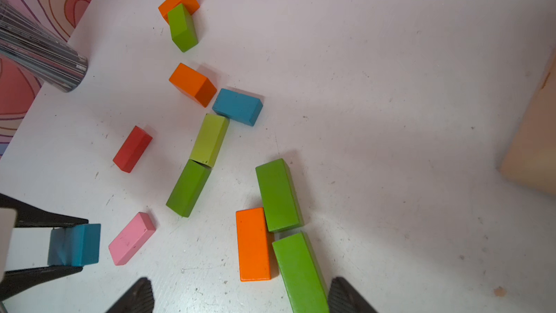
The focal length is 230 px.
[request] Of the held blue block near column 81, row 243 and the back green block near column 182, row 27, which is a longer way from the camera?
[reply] The back green block is more distant.
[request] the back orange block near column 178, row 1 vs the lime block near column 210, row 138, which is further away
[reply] That's the back orange block.
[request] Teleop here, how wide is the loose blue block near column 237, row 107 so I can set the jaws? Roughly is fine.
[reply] Just about 33 mm.
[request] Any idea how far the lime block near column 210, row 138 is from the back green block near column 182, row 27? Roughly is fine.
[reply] Looks like 180 mm.
